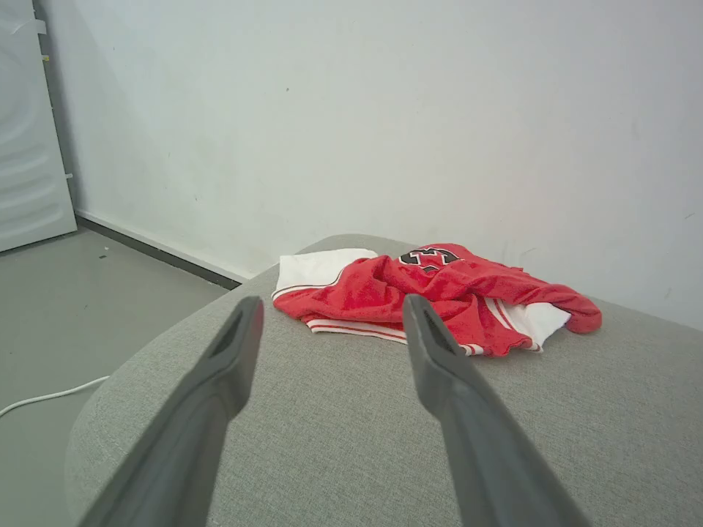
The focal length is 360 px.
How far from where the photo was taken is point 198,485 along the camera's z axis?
6.0 centimetres

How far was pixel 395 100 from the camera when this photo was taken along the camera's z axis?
0.706 m

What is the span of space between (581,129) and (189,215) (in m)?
1.040

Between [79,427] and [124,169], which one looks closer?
[79,427]

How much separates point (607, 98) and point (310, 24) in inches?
21.89

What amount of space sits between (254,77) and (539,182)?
2.152 ft

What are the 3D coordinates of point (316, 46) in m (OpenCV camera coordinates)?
(-0.070, -0.442, 0.742)

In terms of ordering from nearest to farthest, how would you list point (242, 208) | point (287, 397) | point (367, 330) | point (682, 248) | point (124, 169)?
point (287, 397), point (367, 330), point (682, 248), point (242, 208), point (124, 169)

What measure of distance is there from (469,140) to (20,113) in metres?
1.379

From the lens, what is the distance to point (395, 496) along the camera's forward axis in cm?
23.0

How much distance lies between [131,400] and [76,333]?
0.790m

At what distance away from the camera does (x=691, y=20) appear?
47.0 cm

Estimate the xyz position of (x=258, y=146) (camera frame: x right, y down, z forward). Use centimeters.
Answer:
(-23.0, -29.0, 90.4)

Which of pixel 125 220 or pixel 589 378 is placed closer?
pixel 589 378

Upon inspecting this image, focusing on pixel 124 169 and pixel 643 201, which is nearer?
pixel 643 201

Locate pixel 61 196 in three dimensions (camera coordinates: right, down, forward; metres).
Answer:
(-1.073, -0.249, 1.299)

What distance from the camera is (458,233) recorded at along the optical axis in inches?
28.99

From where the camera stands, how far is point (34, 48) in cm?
109.3

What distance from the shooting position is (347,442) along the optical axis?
261mm

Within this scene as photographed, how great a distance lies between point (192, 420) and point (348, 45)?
2.598 ft

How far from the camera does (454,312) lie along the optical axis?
1.203 feet

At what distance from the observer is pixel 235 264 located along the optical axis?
1113mm

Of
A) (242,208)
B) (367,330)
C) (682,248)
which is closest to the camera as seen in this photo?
(367,330)
